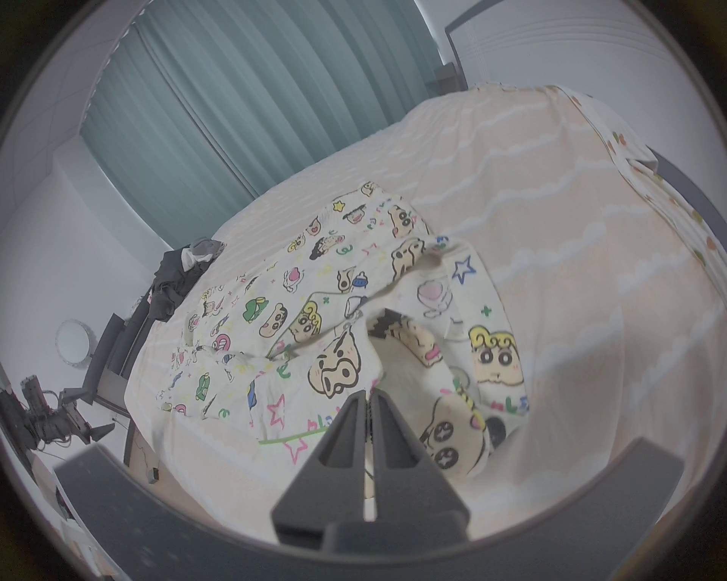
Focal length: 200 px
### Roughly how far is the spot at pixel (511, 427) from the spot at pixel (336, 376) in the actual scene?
About 10.5 centimeters

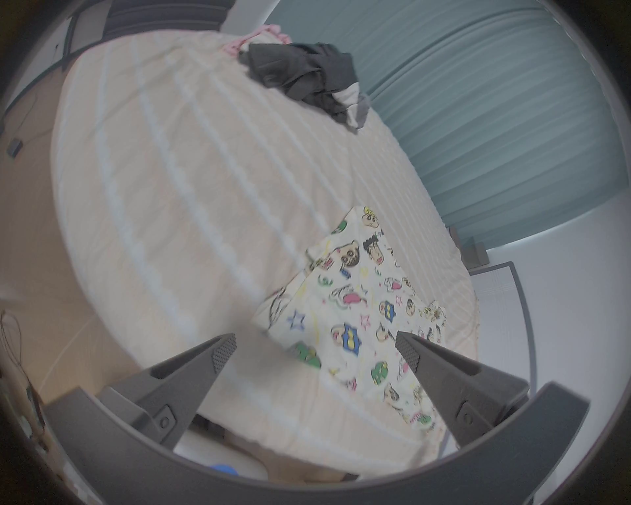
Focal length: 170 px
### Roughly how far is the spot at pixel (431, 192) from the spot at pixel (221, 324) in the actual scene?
About 171.6 centimeters

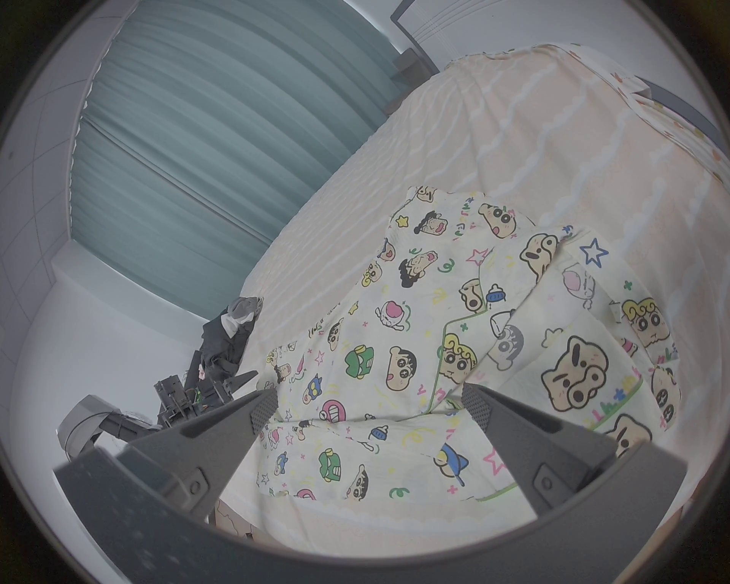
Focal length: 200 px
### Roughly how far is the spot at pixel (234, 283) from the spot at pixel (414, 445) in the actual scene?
About 224.3 centimeters

